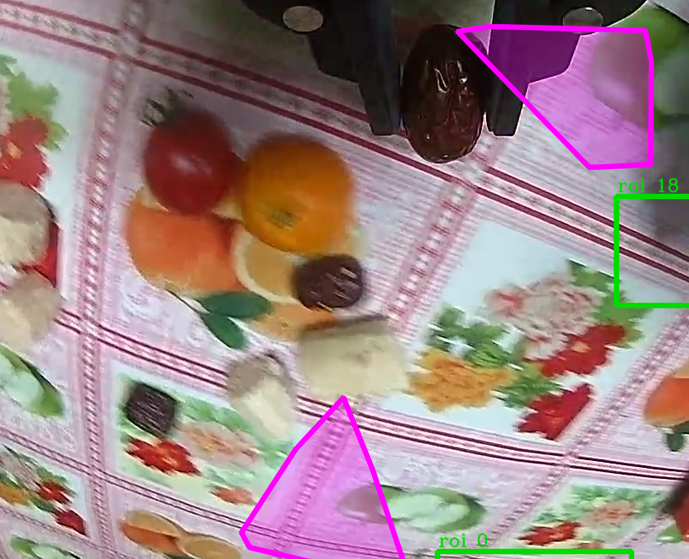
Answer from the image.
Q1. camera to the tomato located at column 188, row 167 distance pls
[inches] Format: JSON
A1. {"result_in": 5.8}

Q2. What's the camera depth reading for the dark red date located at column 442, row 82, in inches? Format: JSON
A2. {"result_in": 4.0}

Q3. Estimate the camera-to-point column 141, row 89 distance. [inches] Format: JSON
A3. {"result_in": 6.2}

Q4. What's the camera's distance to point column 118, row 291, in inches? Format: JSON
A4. {"result_in": 8.0}

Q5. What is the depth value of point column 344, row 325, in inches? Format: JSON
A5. {"result_in": 7.6}

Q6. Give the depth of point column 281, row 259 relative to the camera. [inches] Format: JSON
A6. {"result_in": 7.4}

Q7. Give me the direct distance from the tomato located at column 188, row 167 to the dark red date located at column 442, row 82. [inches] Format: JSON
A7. {"result_in": 3.1}

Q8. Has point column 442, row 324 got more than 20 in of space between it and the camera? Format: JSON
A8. {"result": false}

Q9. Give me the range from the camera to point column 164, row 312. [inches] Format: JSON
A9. {"result_in": 8.1}

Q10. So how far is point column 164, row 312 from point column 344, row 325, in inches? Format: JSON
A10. {"result_in": 3.0}

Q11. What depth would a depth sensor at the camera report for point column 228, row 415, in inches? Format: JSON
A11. {"result_in": 9.3}

